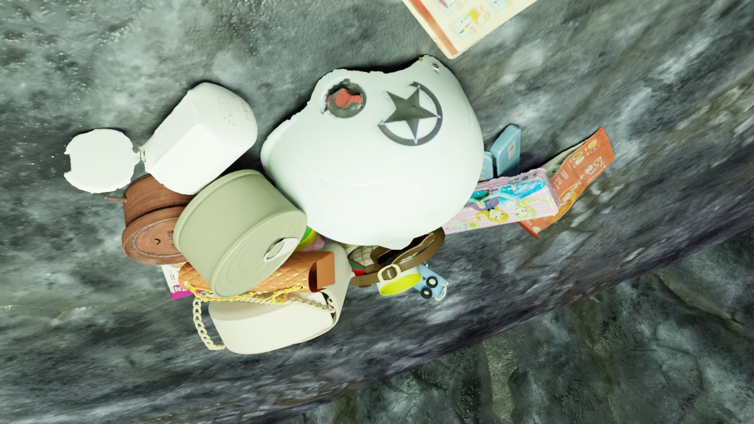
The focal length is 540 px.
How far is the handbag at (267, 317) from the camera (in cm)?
83.7
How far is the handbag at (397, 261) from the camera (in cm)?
84.3
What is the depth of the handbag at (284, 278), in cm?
70.5
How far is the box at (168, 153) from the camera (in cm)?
52.7
